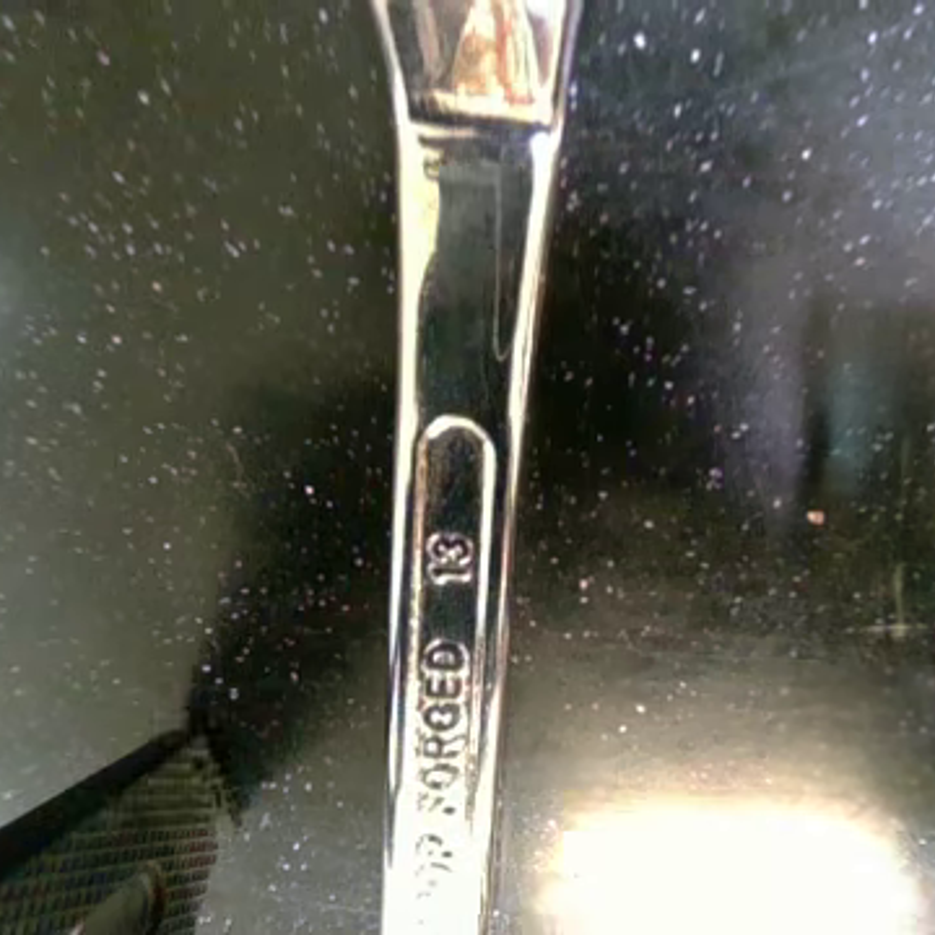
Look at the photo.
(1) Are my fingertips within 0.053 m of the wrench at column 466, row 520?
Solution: Yes
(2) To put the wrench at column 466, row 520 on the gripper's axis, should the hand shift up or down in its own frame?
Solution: Up
